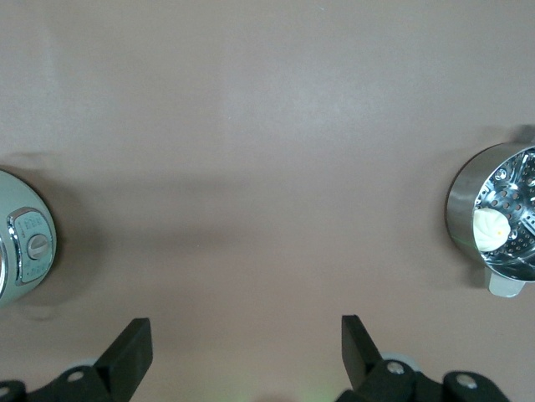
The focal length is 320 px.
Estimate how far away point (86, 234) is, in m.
0.604
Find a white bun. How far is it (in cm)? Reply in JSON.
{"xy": [497, 219], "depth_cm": 57.4}
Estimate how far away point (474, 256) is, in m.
0.579
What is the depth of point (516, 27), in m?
0.543
